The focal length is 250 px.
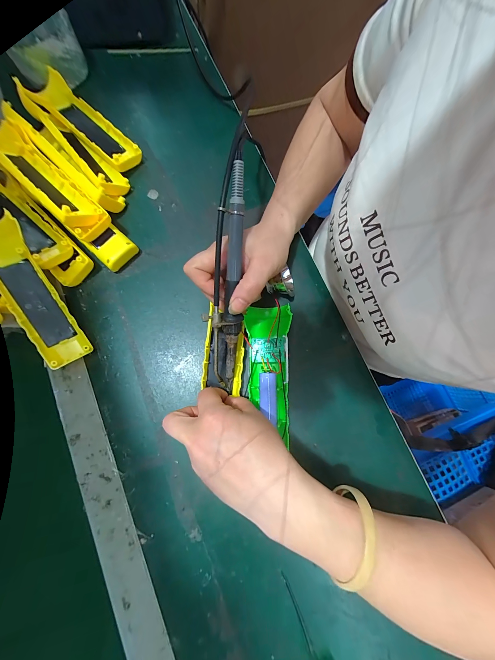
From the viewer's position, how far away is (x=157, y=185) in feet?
1.079

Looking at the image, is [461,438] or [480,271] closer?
[480,271]

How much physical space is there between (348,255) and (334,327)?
3.87 inches

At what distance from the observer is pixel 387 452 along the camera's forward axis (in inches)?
10.71

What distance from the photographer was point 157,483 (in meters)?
0.261

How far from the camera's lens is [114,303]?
296mm

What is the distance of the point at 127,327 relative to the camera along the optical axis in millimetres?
291

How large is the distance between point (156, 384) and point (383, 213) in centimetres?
27.6

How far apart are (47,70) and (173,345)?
1.375ft

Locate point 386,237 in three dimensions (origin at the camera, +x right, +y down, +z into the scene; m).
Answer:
(0.112, -0.074, 0.197)

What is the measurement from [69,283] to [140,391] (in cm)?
15.1

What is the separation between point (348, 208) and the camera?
22.1 cm

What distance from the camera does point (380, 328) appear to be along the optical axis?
0.219 meters

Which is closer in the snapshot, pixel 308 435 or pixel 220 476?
pixel 220 476

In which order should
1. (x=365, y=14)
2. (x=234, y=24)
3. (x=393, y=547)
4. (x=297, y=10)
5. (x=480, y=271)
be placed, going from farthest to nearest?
(x=365, y=14) > (x=297, y=10) > (x=234, y=24) > (x=393, y=547) > (x=480, y=271)

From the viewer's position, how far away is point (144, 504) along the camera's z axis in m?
0.259

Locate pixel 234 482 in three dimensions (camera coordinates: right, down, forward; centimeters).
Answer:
(-0.9, 10.7, 17.3)

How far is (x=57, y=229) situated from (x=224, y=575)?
1.365 ft

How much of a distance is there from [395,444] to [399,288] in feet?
0.607

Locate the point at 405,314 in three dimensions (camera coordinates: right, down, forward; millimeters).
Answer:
(125, -12, 195)

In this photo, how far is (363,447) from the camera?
10.72 inches

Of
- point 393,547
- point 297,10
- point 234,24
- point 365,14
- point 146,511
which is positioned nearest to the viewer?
point 393,547

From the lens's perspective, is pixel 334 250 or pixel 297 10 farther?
pixel 297 10
